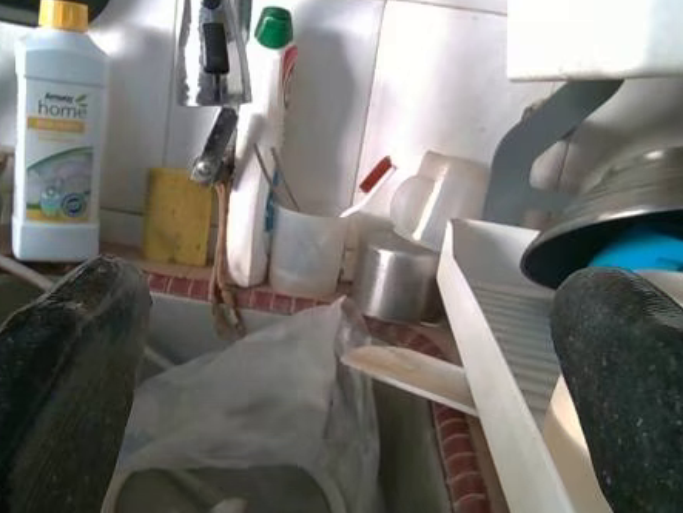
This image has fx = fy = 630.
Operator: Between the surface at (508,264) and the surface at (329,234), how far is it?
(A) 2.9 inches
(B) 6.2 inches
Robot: B
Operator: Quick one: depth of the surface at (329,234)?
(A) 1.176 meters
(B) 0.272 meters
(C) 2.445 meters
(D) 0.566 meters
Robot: D
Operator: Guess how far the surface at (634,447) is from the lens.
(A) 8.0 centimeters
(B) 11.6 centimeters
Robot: A
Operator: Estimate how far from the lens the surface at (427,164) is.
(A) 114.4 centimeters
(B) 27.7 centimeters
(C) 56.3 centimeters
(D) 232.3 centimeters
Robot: C
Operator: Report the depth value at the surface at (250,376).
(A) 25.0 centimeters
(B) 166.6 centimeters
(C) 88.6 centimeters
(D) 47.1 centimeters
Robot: D
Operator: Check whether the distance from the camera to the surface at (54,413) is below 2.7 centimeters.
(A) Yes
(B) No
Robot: B
